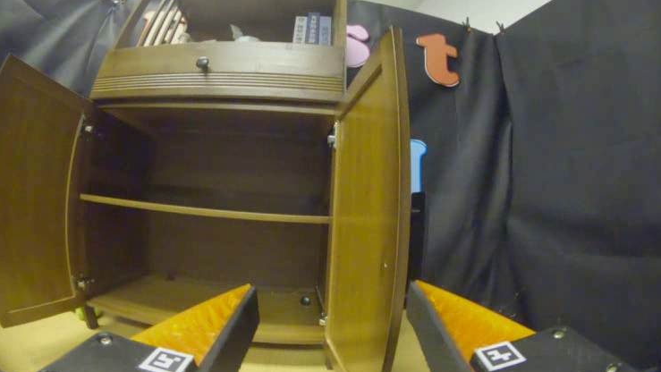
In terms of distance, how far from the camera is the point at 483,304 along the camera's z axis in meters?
0.904

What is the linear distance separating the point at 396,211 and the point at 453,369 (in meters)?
0.155

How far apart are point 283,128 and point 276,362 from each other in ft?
1.903

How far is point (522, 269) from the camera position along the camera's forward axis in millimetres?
808

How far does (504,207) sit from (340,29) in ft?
2.786

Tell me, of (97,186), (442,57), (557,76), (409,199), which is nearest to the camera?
(409,199)

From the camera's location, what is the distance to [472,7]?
125.9 centimetres

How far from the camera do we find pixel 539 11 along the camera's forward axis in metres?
0.730

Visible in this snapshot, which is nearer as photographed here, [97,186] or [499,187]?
[97,186]

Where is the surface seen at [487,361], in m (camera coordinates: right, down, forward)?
(0.050, 0.065, 0.065)

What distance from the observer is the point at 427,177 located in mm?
923

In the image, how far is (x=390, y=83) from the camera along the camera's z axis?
245 mm

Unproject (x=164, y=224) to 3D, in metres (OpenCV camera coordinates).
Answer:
(-0.451, 0.123, 0.684)

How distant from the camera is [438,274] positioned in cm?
88.8

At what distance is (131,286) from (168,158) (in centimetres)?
39.2

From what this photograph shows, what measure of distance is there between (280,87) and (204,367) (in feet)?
1.636

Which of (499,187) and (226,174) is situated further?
(499,187)

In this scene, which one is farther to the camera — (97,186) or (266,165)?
(266,165)

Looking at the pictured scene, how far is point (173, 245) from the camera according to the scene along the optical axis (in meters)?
0.691

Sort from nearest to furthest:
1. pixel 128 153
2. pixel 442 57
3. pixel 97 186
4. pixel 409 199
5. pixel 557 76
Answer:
1. pixel 409 199
2. pixel 97 186
3. pixel 128 153
4. pixel 557 76
5. pixel 442 57

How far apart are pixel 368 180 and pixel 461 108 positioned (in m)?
0.844

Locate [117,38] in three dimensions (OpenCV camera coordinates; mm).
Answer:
(-485, -367, 431)

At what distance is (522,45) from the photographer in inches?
33.65
